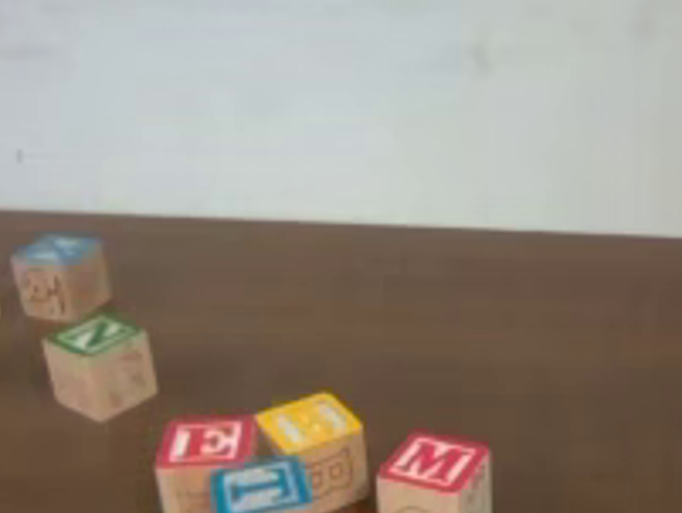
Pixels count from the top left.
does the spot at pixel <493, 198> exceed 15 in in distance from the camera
yep

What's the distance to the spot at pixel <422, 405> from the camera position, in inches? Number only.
18.4

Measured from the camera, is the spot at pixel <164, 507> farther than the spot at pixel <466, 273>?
nope

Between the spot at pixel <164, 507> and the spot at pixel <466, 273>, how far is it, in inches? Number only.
9.4

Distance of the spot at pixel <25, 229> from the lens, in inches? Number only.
26.7

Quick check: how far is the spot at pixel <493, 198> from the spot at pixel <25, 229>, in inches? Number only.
10.5

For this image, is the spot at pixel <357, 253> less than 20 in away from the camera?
nope

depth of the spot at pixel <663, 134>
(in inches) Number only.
23.2

